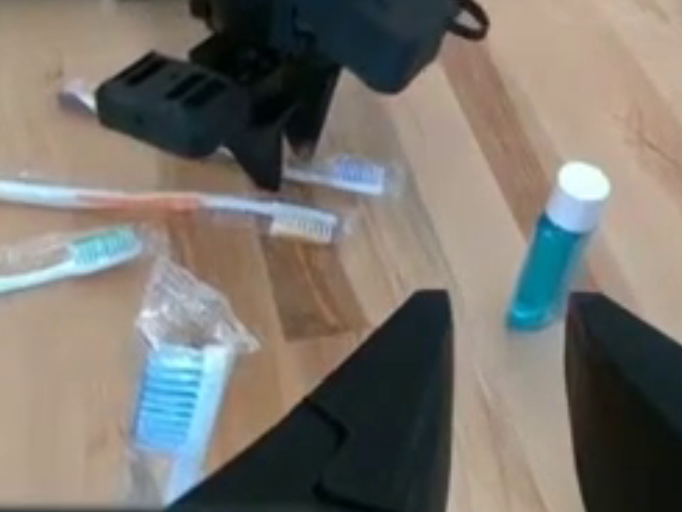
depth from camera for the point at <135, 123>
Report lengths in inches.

about 14.4 inches

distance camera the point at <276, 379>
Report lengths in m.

about 0.403 metres

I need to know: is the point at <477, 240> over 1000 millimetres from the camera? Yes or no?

no

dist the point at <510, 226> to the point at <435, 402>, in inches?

about 15.7 inches

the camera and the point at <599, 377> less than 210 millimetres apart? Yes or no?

yes

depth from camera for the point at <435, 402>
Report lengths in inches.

about 3.2 inches

